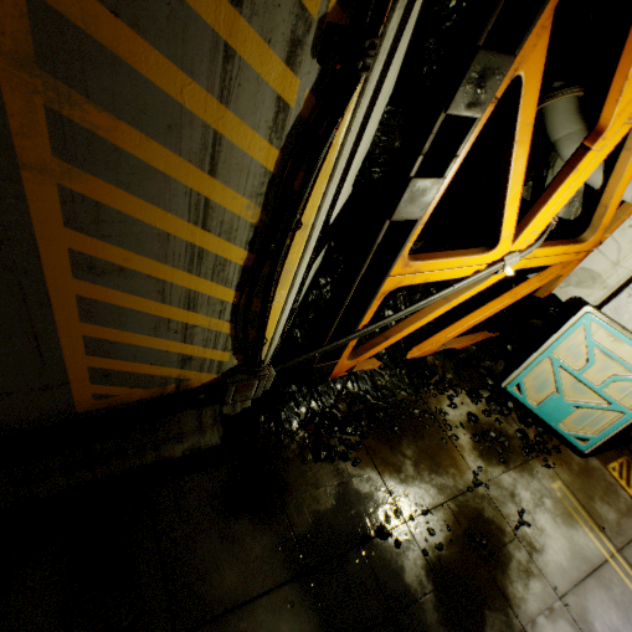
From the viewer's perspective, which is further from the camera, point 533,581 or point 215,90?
point 533,581

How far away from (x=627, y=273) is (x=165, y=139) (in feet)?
24.5

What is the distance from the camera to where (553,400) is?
7048 mm

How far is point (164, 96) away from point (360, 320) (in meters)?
3.63

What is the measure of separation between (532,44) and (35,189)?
3.71 meters

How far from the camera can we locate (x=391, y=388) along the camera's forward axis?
22.5 ft

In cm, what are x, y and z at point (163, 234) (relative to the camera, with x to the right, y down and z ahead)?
(-115, -61, 287)

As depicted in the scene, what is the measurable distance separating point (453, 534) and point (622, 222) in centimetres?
556

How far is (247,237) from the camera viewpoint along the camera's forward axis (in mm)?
3286

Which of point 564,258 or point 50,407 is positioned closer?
point 50,407

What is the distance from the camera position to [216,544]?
14.9 ft

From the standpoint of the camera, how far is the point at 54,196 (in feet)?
7.58

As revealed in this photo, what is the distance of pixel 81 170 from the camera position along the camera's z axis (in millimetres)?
2272

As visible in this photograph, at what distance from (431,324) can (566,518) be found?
3.56m

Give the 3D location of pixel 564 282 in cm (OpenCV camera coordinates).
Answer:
(455, -63, 767)

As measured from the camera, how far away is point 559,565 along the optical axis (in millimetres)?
5737

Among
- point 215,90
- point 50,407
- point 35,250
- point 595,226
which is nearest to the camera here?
point 215,90

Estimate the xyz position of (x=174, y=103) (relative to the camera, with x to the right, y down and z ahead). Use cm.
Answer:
(-83, -124, 224)

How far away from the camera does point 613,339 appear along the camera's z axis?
21.2 ft

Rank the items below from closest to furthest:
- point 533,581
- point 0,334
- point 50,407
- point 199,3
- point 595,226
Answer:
point 199,3 < point 0,334 < point 50,407 < point 533,581 < point 595,226

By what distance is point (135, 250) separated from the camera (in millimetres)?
2871

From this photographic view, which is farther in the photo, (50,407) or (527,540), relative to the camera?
(527,540)

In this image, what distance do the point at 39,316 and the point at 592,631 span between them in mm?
7184
